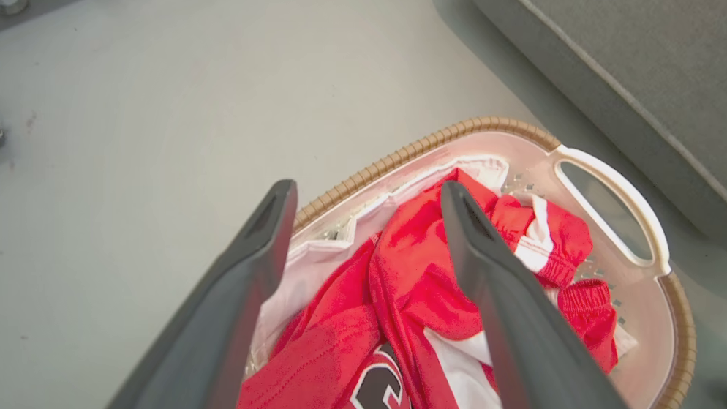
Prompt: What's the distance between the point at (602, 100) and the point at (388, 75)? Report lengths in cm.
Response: 24.4cm

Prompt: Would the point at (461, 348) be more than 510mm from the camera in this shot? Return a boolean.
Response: false

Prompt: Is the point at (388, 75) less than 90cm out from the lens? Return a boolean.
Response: true

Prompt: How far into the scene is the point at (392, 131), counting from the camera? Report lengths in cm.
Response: 42.8cm

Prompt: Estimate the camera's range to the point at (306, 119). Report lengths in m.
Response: 0.419m

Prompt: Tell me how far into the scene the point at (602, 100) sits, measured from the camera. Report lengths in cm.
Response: 37.2cm

